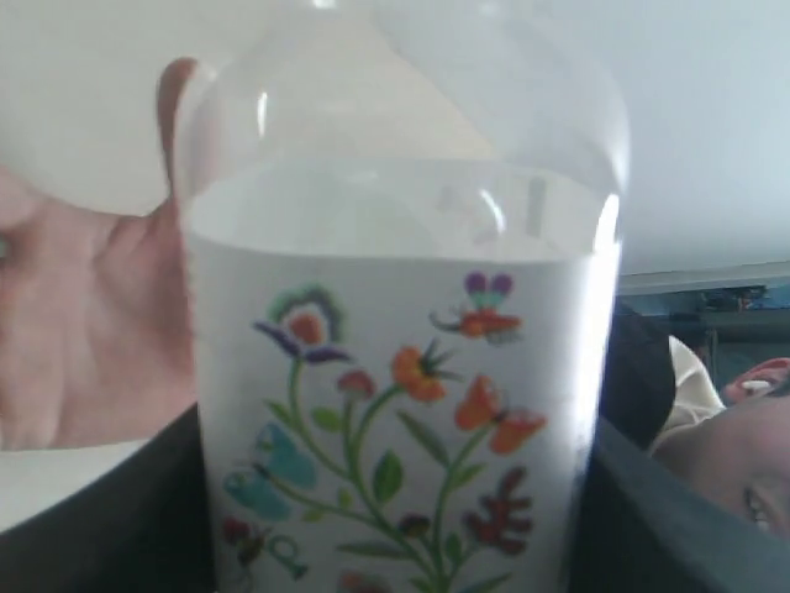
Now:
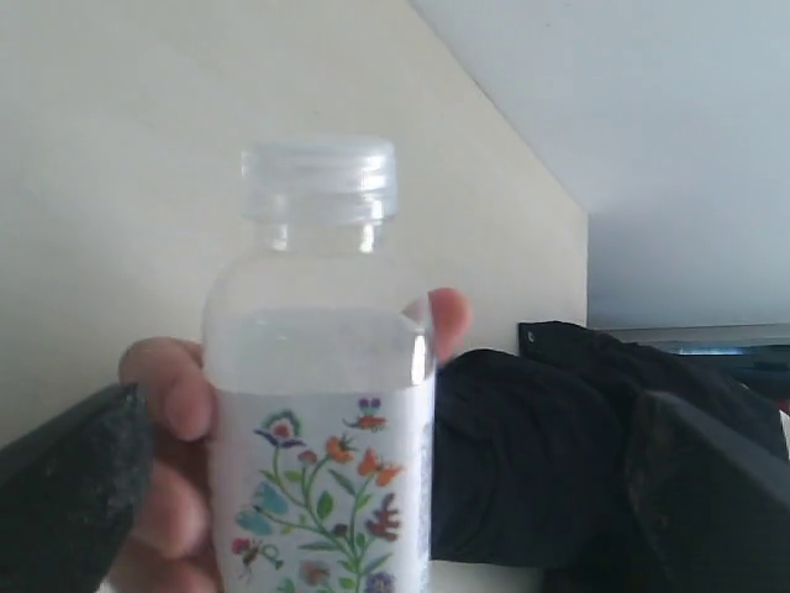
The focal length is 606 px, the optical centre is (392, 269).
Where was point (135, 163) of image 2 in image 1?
out of view
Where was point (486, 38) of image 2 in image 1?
out of view
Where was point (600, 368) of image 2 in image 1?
hidden
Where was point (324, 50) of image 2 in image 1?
out of view
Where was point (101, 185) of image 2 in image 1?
out of view
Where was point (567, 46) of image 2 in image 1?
out of view
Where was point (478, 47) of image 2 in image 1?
out of view
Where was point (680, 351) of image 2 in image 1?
hidden
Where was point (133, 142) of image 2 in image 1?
out of view
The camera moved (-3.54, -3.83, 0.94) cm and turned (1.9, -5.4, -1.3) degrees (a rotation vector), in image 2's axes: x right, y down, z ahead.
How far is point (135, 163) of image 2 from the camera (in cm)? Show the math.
In image 1: out of view, so can't triangulate
Depth by eye ~ 26.2 cm
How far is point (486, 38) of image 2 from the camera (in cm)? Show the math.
In image 1: out of view, so can't triangulate
Depth by eye ~ 49.2 cm
